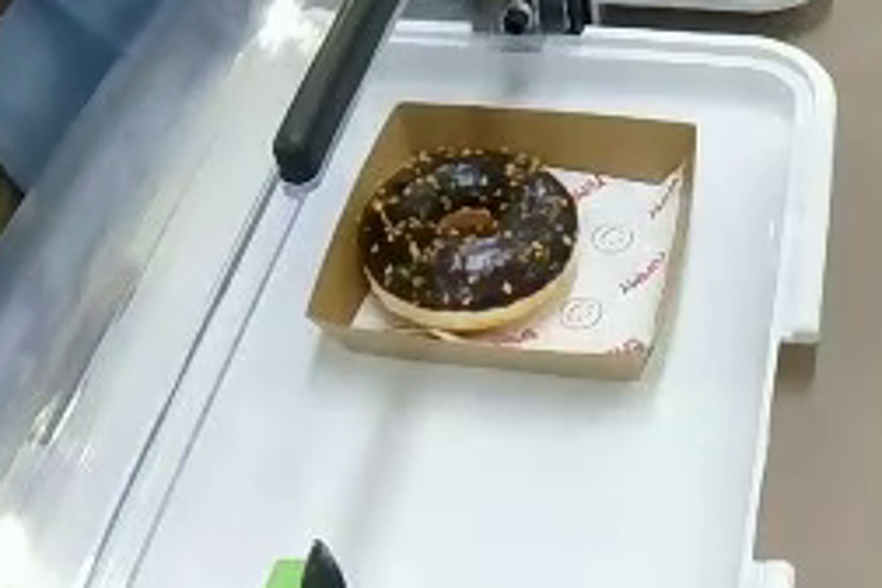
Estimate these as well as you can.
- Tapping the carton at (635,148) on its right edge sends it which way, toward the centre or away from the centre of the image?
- toward the centre
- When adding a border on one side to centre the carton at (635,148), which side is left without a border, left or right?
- left
